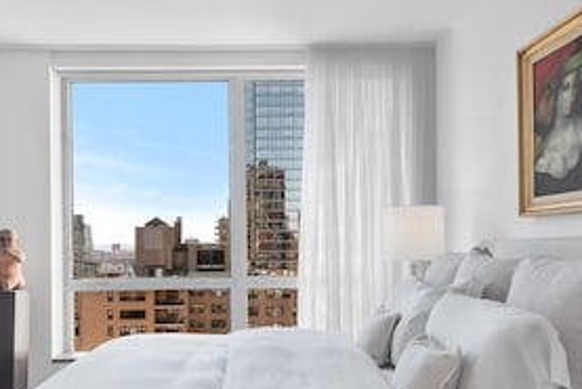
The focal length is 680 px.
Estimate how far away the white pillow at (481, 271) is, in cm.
254.5
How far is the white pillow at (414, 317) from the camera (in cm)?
272.1
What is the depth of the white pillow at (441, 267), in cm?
325.9
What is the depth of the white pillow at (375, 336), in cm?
284.0
